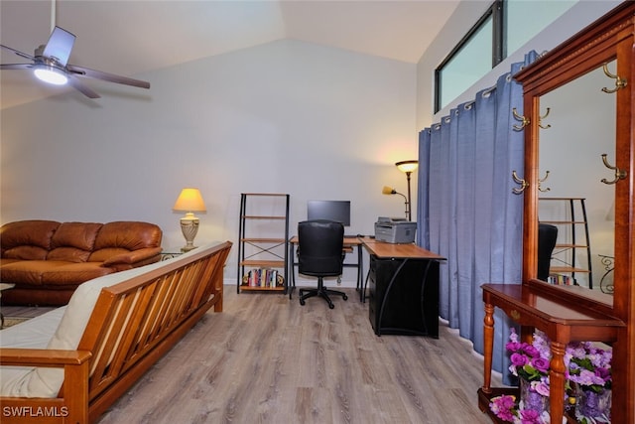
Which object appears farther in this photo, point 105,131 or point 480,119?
point 105,131

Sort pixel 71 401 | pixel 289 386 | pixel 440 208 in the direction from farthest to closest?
pixel 440 208 → pixel 289 386 → pixel 71 401

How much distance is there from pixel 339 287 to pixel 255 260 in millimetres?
1305

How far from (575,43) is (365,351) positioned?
2.26 metres

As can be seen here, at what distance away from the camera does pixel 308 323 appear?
2.75 m

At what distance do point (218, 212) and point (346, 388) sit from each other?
3.10 metres

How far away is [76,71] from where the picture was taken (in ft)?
7.13

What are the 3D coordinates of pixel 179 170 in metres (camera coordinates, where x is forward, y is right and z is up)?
(4.06, -2.09, 0.63)

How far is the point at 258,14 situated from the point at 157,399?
3980 millimetres

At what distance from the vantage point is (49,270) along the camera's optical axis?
291 cm

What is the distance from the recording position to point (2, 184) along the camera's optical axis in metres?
4.07

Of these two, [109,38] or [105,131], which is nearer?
[109,38]

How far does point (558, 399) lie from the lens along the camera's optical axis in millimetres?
1043

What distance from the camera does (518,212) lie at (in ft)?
5.82

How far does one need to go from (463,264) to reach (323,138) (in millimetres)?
2563

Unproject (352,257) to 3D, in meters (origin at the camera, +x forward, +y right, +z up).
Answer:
(4.01, 0.52, -0.68)

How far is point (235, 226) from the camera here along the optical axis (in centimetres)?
409

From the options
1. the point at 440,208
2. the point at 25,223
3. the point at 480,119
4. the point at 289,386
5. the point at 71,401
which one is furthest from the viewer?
the point at 25,223

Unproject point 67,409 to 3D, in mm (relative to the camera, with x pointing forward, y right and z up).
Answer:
(1123, -1040, -823)

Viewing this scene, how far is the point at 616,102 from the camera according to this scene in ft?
3.44

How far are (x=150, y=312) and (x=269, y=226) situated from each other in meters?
2.55

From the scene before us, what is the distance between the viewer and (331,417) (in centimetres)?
149

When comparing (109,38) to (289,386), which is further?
(109,38)
